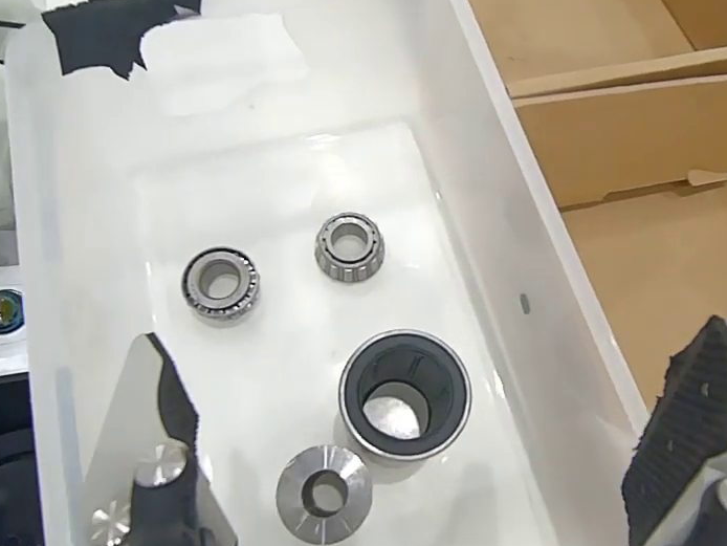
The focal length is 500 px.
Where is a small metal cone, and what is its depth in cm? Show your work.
Pixel: (324, 495)
Edges: (288, 530), (359, 459)
Apparent size = sqrt((359 - 288)^2 + (530 - 459)^2) = 100 px
True size: about 3.7 cm
Distance from the camera = focal length * true size / apparent size = 500 * 3.7 / 100 = 18.5 cm
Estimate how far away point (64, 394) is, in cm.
15.8
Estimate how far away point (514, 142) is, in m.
0.201
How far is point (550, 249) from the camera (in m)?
0.192
